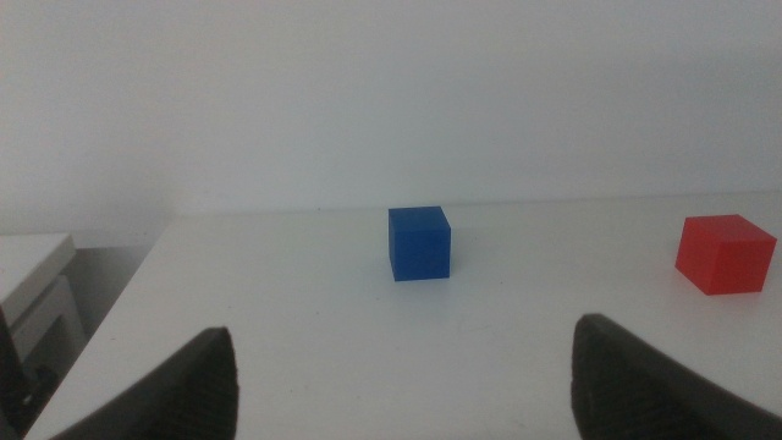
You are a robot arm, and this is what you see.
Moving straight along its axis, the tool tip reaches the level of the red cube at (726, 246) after 30.6 cm.
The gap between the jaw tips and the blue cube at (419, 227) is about 36.9 cm.
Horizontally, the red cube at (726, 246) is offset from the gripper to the right.
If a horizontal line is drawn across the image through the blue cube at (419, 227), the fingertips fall below it.
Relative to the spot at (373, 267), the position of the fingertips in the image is lower.
